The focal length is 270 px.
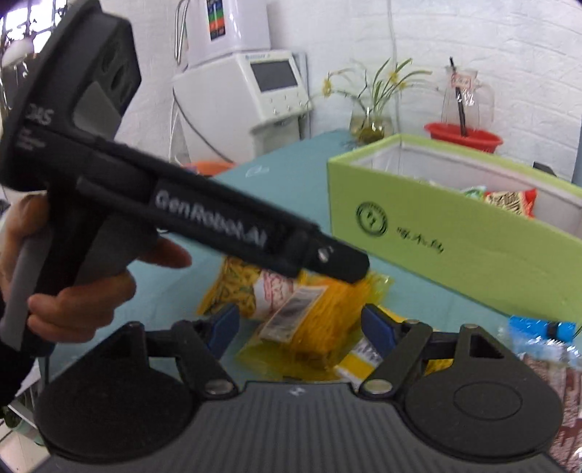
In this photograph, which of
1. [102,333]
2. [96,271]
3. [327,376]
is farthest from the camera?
[102,333]

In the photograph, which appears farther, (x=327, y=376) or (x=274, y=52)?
(x=274, y=52)

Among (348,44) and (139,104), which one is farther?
(139,104)

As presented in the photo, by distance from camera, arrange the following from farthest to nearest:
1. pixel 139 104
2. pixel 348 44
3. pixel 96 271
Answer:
pixel 139 104, pixel 348 44, pixel 96 271

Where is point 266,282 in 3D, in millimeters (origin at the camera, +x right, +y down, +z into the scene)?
(-24, 30, 195)

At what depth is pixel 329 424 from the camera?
0.145 ft

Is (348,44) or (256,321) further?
(348,44)

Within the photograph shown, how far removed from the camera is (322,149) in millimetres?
609

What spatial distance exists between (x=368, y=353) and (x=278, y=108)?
27.89 inches

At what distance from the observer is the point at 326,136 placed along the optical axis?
28.36 inches

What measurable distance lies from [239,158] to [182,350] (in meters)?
0.795

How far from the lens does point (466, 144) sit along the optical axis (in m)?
0.433

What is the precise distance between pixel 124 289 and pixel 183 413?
0.112m

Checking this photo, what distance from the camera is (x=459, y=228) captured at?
182mm

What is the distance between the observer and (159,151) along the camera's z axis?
966mm

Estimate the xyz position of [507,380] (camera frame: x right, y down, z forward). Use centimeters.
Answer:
(5.3, 3.5, 4.7)

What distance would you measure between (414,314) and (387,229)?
80 millimetres

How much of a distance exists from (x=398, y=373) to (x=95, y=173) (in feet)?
0.357

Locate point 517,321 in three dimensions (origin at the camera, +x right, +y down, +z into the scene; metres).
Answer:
(0.157, 0.058, 0.143)

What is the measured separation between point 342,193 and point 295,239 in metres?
0.184

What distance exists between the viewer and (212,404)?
4.9 cm

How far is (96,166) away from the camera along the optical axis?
6.8 cm

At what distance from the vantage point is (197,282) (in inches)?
10.26
